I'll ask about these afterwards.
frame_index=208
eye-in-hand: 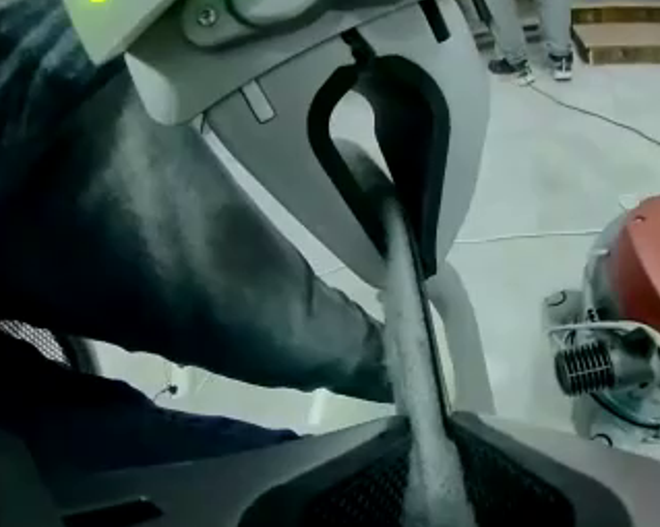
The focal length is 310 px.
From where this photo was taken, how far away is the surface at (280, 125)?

4 inches

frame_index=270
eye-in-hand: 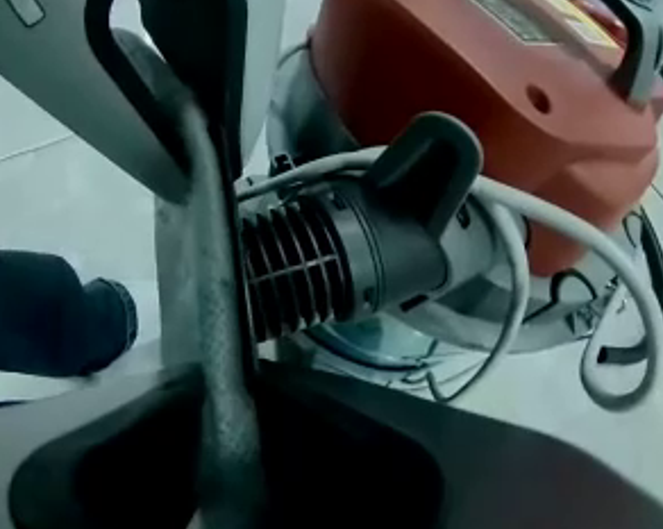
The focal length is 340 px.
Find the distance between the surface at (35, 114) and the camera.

22 inches

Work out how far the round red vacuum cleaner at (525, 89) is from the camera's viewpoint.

5 inches

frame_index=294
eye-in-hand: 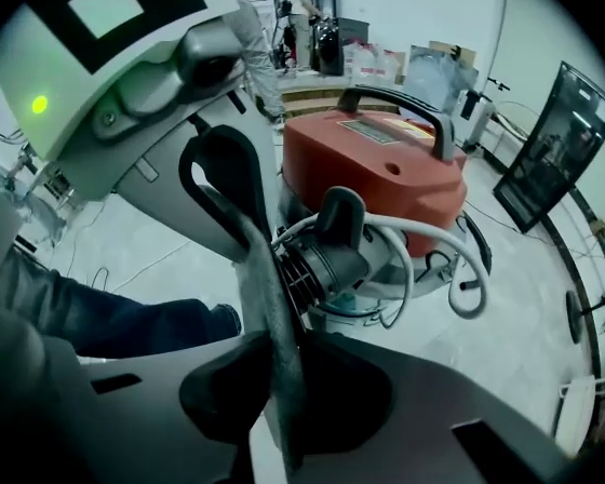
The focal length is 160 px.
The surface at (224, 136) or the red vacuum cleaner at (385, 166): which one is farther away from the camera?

the red vacuum cleaner at (385, 166)

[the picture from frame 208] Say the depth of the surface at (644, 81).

30 inches

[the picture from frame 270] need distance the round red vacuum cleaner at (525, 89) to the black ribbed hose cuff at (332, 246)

4 inches

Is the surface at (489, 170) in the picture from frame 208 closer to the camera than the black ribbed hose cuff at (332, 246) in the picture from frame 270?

no

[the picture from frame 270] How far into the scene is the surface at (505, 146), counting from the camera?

5 inches

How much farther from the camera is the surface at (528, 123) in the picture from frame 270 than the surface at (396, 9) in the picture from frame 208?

1 inch

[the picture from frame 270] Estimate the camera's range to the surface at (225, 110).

4 inches

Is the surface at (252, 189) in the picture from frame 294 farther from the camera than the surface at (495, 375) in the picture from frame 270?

no

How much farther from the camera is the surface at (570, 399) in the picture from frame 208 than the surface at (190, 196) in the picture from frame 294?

17 inches

